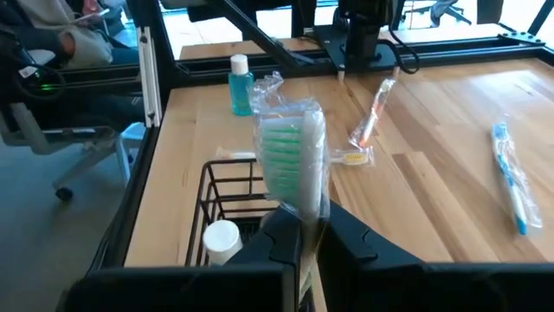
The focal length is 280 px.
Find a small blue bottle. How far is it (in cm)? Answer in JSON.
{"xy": [241, 82], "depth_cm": 40.2}
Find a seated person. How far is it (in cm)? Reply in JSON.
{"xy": [52, 43], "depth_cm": 91.5}
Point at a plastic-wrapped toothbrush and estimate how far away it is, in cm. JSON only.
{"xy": [290, 160], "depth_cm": 8.5}
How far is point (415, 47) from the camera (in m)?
0.579
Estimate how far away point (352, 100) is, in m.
0.465
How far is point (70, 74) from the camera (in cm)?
50.3
